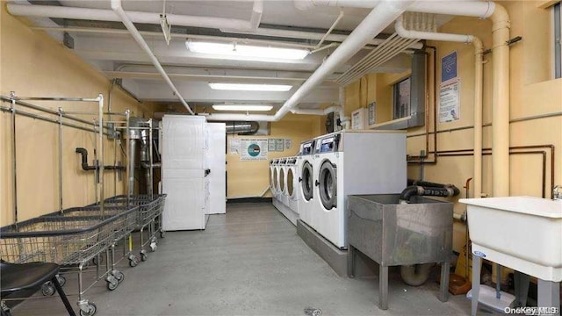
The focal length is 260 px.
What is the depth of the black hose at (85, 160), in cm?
302.5
